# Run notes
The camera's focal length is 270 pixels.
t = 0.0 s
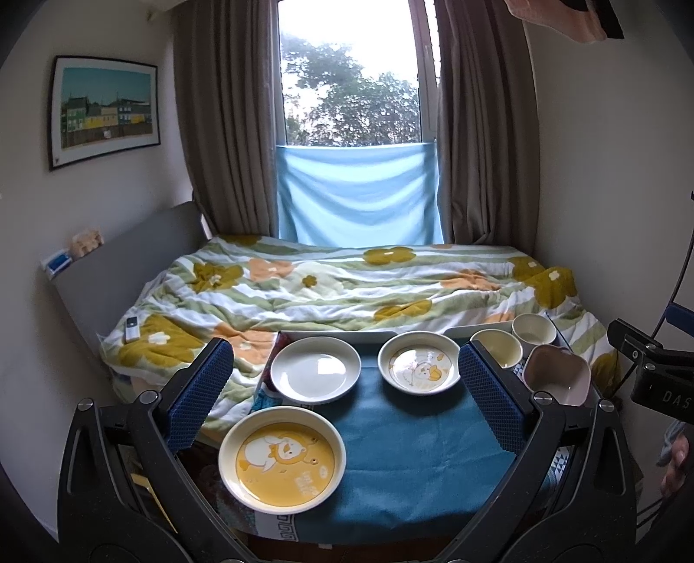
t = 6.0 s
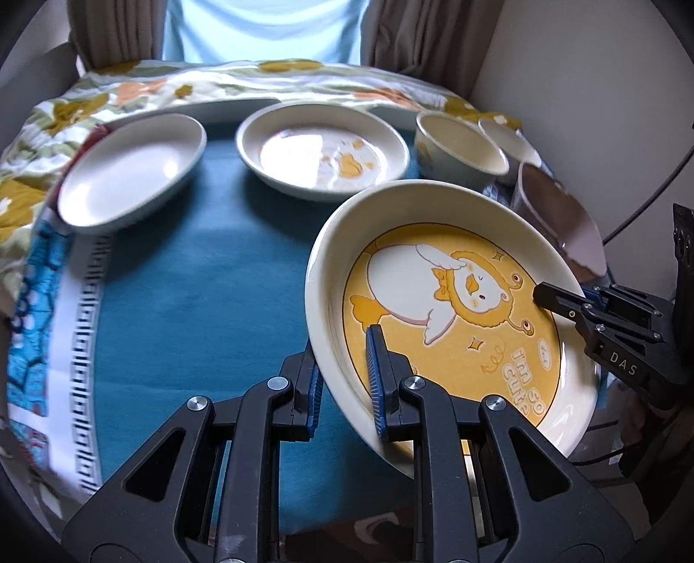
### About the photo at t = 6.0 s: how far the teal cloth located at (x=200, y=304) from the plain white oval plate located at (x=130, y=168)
about 8.4 inches

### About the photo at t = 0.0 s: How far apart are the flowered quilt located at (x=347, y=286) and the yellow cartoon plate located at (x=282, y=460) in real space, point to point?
about 34.1 inches

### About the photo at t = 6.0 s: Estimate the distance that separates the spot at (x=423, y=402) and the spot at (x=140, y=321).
about 7.4 inches

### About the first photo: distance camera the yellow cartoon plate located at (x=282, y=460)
about 13.2 inches

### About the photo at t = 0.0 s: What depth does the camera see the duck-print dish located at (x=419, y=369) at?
about 19.7 inches

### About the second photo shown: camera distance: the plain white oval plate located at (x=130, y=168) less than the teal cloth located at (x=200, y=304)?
no

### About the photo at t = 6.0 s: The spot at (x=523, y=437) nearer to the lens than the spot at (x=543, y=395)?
yes

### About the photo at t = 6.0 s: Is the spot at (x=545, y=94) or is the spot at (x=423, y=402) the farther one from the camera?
the spot at (x=545, y=94)

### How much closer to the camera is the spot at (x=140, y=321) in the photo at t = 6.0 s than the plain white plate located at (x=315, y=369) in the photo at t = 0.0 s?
15.0 inches

